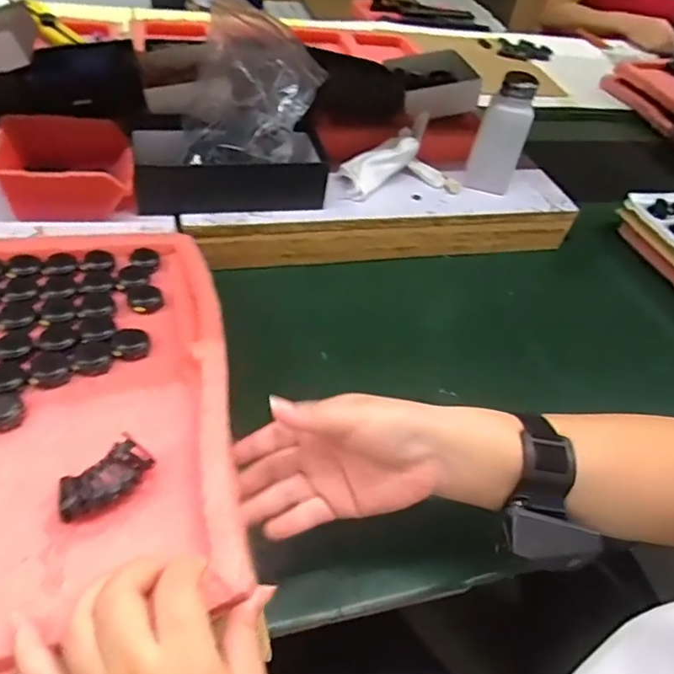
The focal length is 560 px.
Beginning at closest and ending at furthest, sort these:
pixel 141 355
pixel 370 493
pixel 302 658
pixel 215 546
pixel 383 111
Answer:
pixel 215 546 < pixel 370 493 < pixel 141 355 < pixel 302 658 < pixel 383 111

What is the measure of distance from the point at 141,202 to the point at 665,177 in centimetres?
91.5

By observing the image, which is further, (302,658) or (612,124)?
(612,124)

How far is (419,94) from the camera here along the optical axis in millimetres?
750

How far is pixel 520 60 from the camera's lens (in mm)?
1286

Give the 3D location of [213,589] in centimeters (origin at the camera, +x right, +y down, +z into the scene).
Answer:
(-6.3, 12.9, 28.7)

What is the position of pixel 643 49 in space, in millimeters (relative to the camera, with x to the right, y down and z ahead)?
(724, -681, 1365)

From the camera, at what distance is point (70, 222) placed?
1.835 ft

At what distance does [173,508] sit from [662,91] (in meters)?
1.204

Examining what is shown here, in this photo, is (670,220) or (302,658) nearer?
(302,658)

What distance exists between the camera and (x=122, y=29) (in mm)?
885

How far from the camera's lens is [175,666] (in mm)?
236

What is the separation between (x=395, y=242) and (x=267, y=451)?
36.7 cm

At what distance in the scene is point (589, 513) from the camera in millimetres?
378

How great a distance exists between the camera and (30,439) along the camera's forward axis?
14.85 inches

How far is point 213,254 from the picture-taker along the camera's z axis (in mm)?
623

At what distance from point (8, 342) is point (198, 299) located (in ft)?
0.497

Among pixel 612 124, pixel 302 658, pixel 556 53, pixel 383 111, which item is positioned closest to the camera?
pixel 302 658

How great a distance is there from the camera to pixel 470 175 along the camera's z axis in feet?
2.409

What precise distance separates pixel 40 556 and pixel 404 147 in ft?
1.835

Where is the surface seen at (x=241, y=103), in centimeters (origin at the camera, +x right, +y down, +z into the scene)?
(-10.0, -24.5, 59.0)

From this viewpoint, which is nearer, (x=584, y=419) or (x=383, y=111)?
(x=584, y=419)

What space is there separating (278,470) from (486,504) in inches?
5.64
